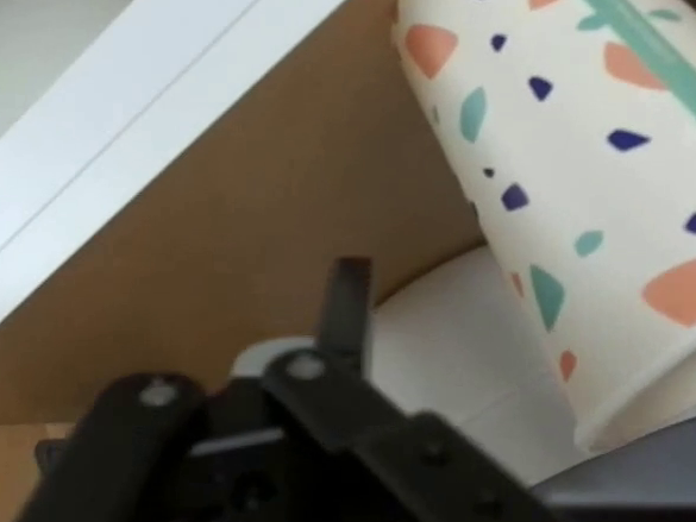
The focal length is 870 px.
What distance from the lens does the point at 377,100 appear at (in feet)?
0.795

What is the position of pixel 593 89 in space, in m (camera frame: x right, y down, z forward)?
(0.048, -0.033, 0.166)

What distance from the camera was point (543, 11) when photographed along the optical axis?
17.8 cm

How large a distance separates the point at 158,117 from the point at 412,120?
74 millimetres

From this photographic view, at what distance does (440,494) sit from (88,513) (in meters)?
0.037

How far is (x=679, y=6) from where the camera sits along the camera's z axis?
177mm

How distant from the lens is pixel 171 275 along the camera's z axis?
0.890 ft

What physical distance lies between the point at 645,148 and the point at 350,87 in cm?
9.8

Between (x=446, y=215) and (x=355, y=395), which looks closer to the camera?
(x=355, y=395)

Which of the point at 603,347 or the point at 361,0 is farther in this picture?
the point at 361,0

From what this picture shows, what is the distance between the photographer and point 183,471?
0.360ft

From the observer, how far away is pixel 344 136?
250 millimetres

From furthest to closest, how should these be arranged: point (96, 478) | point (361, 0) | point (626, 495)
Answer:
point (626, 495)
point (361, 0)
point (96, 478)

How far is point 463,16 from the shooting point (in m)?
0.191

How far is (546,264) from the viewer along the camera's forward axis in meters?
0.167

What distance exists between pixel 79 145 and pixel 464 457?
0.183 m

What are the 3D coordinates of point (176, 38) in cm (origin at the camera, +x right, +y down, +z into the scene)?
(-4.5, -5.9, 23.3)

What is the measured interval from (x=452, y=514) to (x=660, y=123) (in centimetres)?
9.7

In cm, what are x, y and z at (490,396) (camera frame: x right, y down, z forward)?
(5.2, 4.9, 31.9)

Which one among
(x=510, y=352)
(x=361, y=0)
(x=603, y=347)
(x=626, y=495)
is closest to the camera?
(x=603, y=347)

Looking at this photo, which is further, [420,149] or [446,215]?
[446,215]

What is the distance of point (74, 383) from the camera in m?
0.300

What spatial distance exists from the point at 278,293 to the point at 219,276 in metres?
0.033
